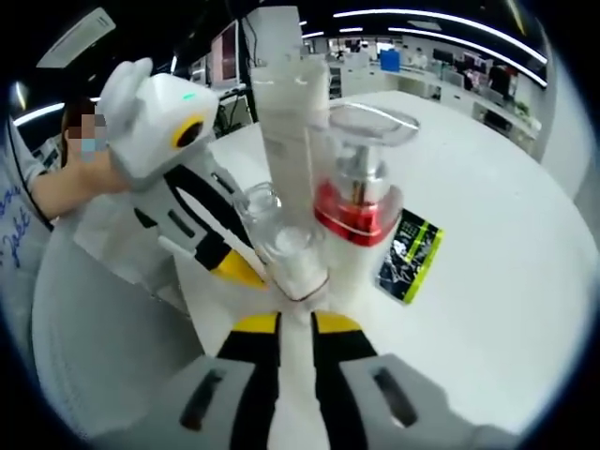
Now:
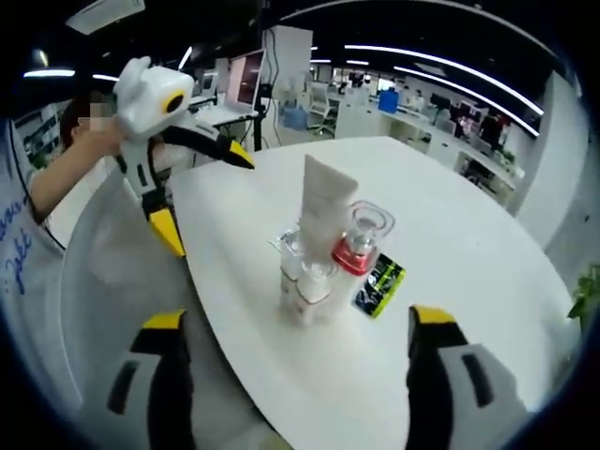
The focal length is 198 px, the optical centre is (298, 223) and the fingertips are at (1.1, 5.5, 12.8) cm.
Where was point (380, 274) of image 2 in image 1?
[410, 239]
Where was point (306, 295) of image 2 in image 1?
[285, 287]
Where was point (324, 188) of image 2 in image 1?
[281, 99]
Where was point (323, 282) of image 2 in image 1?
[305, 261]
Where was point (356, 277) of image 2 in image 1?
[364, 246]
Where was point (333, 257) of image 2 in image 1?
[316, 215]
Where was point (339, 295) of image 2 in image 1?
[344, 279]
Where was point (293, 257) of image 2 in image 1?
[255, 226]
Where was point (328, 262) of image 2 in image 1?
[306, 224]
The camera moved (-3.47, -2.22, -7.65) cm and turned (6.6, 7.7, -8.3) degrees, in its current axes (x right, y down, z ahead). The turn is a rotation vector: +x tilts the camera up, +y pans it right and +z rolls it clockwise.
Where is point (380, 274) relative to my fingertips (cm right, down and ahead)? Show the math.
In image 1: (410, 239)
Lens distortion: too large to triangulate
Depth ≈ 29.8 cm
Right of the camera ≈ 13.4 cm
Down from the camera ≈ 8.4 cm
Offset = (right, down, depth) - fingertips = (13.4, 8.4, 29.8) - (1.1, 5.5, 12.8) = (12.3, 2.9, 17.0) cm
If I closed now, would that point be between the fingertips? no
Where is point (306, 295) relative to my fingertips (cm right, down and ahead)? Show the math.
In image 1: (285, 287)
Lens distortion: small
With the camera's turn undone = (285, 287) rotated by (-6.6, -7.7, 8.3) degrees = (245, 310)
Parallax in x = 245 - 306 = -61 px
Pixels from centre = 245 - 298 = -53 px
Depth = (focal length · move right - pixels from centre · move ahead) / parallax = (198 · (-3.47) - (-53) · (-7.65)) / (-61) = (-687.06 - 405.45) / (-61) = -1092.51 / (-61) = 17.9 cm
Right of the camera ≈ 0.7 cm
Down from the camera ≈ 6.9 cm
Offset = (right, down, depth) - fingertips = (0.7, 6.9, 17.9) - (1.1, 5.5, 12.8) = (-0.4, 1.4, 5.1) cm
If I closed now, would that point be between the fingertips? no
